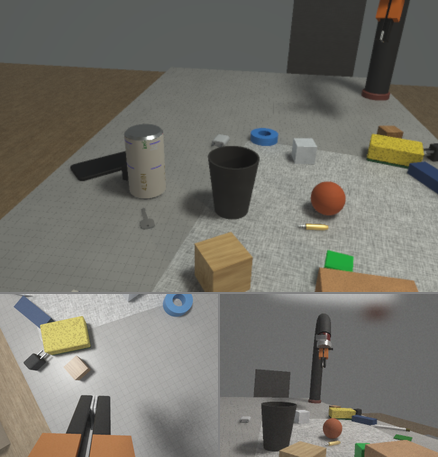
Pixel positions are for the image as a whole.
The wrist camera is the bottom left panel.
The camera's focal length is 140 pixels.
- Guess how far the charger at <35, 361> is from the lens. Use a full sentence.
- The charger at <35, 361> lies at roughly 33.7 centimetres from the camera.
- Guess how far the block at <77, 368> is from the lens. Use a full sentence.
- The block at <77, 368> lies at roughly 32.7 centimetres from the camera.
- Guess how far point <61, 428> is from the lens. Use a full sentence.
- Point <61, 428> lies at roughly 36.2 centimetres from the camera.
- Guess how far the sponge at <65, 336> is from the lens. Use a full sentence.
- The sponge at <65, 336> lies at roughly 33.2 centimetres from the camera.
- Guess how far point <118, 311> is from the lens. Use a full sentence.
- Point <118, 311> lies at roughly 37.1 centimetres from the camera.
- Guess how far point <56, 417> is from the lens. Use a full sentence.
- Point <56, 417> lies at roughly 36.4 centimetres from the camera.
